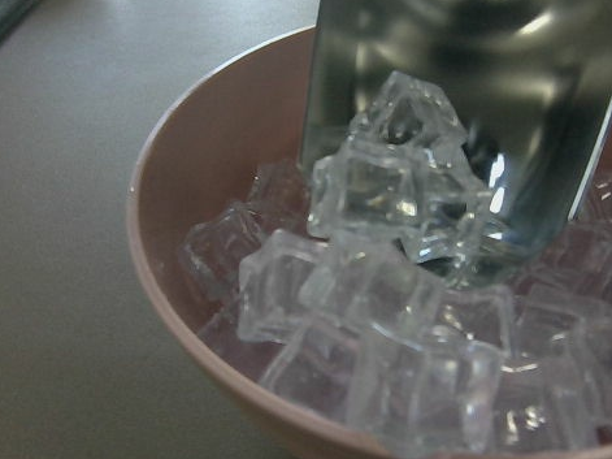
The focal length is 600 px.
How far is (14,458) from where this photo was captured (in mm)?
231

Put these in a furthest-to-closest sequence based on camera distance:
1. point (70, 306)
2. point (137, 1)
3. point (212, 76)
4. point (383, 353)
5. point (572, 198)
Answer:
point (137, 1) > point (70, 306) > point (212, 76) > point (572, 198) > point (383, 353)

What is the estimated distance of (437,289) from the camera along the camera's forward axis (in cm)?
17.5

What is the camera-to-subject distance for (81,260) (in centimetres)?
30.1

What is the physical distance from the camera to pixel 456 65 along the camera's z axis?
203mm

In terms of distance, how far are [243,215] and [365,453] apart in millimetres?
118

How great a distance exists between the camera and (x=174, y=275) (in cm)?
19.5

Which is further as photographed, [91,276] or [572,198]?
[91,276]

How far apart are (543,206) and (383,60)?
7.4cm

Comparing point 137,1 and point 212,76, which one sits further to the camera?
point 137,1

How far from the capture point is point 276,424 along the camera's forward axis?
0.144m

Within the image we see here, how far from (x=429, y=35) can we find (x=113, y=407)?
0.183 m

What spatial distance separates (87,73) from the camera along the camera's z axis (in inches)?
17.19

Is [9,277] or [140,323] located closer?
[140,323]

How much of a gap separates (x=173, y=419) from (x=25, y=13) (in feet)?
1.395

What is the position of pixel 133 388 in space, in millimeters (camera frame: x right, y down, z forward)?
(-68, 63, 248)

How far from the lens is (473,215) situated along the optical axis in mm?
189

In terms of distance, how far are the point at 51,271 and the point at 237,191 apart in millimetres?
114

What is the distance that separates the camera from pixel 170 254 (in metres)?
0.200

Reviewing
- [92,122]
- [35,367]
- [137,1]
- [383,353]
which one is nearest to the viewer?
[383,353]

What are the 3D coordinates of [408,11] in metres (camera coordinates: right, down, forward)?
(0.036, -0.076, 0.206)

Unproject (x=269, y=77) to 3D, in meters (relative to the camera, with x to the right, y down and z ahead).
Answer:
(-0.015, -0.061, 0.242)
